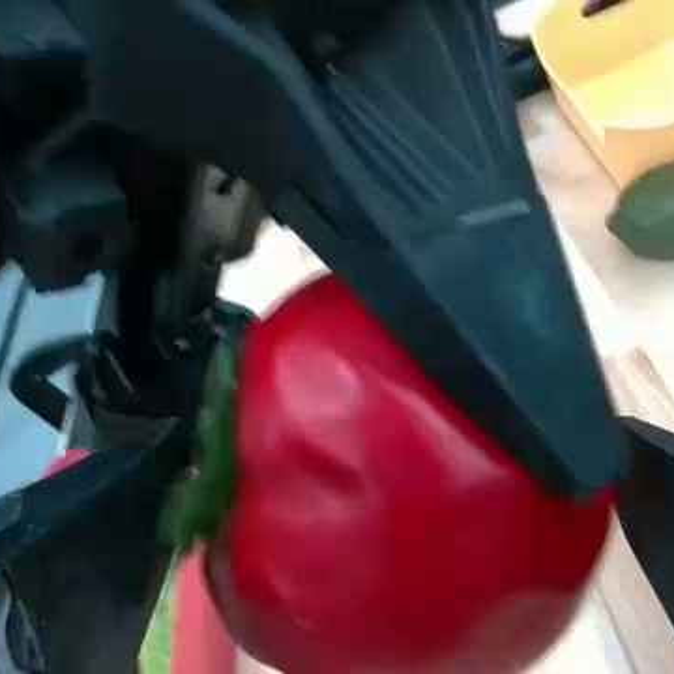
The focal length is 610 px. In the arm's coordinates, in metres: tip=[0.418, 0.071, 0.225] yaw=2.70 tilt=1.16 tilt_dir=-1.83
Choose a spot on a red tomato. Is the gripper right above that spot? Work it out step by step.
Red tomato: pixel (399, 558)
Spot straight below the gripper: (397, 449)
Offset right in the picture ≈ 0.007 m
Offset up in the picture ≈ -0.032 m
Picture right, in the arm's axes = (cos(yaw), sin(yaw)) = (cos(2.70), sin(2.70)) = (-0.904, 0.427)
Picture up, in the arm's axes = (-sin(yaw), cos(yaw)) = (-0.427, -0.904)
Move = offset right × picture right + offset up × picture up = 0.007 × (-0.904, 0.427) + (-0.032) × (-0.427, -0.904) = (0.007, 0.032) m
Goal = tip + move = (0.418, 0.071) + (0.007, 0.032) = (0.425, 0.103) m
Length of the move = √(0.007² + 0.032²) = 0.033 m
Lined up (within 0.02 m)? 0.033 ≥ 0.02, so no
